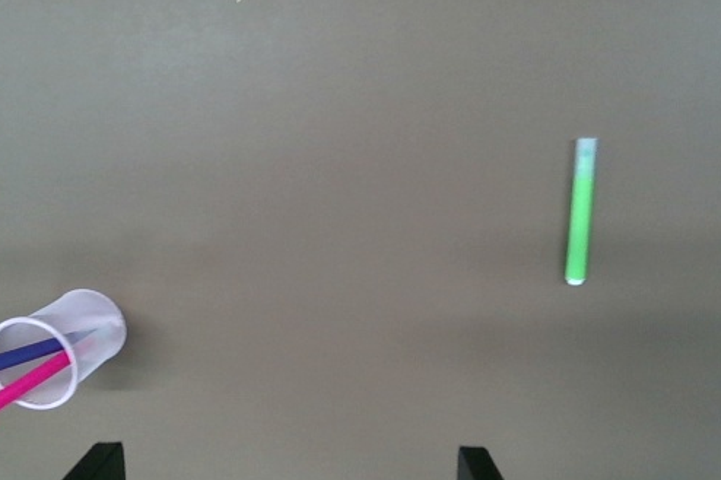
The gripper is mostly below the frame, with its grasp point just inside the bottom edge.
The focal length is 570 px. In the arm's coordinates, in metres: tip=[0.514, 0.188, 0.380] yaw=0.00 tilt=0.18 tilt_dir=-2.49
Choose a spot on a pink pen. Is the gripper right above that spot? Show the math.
Pink pen: pixel (41, 374)
Spot straight below the gripper: (376, 227)
Gap right in the image ≈ -0.302 m
Gap up in the image ≈ -0.125 m
Image right, in the arm's axes = (cos(yaw), sin(yaw)) = (cos(0.00), sin(0.00)) = (1.000, 0.000)
Image up, in the arm's axes = (-sin(yaw), cos(yaw)) = (0.000, 1.000)
Move = gap right * image right + gap up * image up = -0.302 * (1.000, 0.000) + (-0.125) * (0.000, 1.000) = (-0.302, -0.125) m
Goal = tip + move = (0.514, 0.188) + (-0.302, -0.125) = (0.212, 0.063) m
Distance to move = sqrt((-0.302)^2 + (-0.125)^2) = 0.327 m
Lined up (within 0.02 m)? 0.327 >= 0.02, so no
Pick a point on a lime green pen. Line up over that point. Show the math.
Lime green pen: pixel (585, 148)
Spot straight below the gripper: (376, 227)
Gap right in the image ≈ 0.182 m
Gap up in the image ≈ 0.073 m
Image right, in the arm's axes = (cos(yaw), sin(yaw)) = (cos(0.00), sin(0.00)) = (1.000, 0.000)
Image up, in the arm's axes = (-sin(yaw), cos(yaw)) = (0.000, 1.000)
Move = gap right * image right + gap up * image up = 0.182 * (1.000, 0.000) + 0.073 * (0.000, 1.000) = (0.182, 0.073) m
Goal = tip + move = (0.514, 0.188) + (0.182, 0.073) = (0.696, 0.261) m
Distance to move = sqrt(0.182^2 + 0.073^2) = 0.196 m
Lined up before moving (within 0.02 m)? 0.196 >= 0.02, so no
